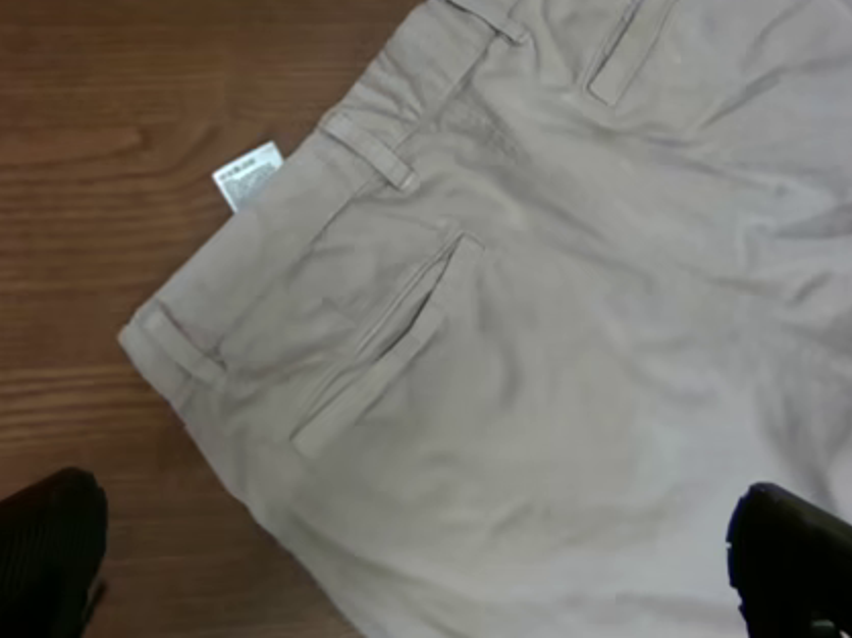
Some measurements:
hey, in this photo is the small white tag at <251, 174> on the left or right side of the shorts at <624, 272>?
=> Left.
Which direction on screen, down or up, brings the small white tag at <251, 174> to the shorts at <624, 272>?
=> Down.
